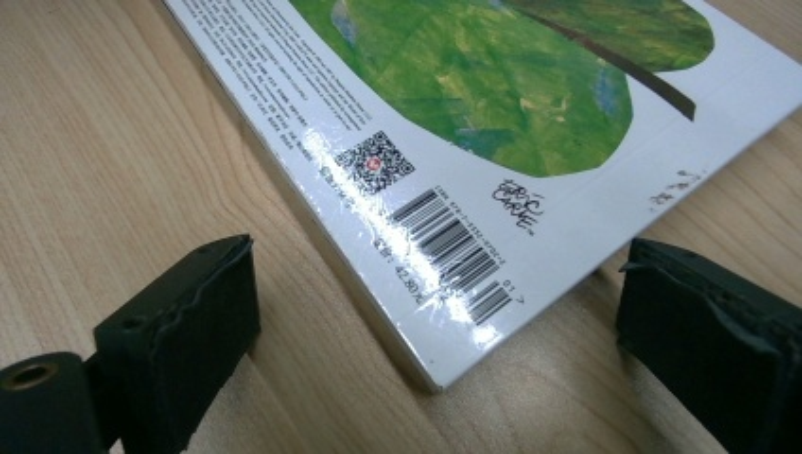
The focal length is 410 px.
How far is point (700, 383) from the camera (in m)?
0.065
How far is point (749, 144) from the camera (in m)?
0.108
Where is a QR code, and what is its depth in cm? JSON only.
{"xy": [375, 163], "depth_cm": 9.2}
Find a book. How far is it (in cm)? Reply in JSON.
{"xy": [488, 131], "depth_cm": 9.3}
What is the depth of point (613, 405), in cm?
9.1
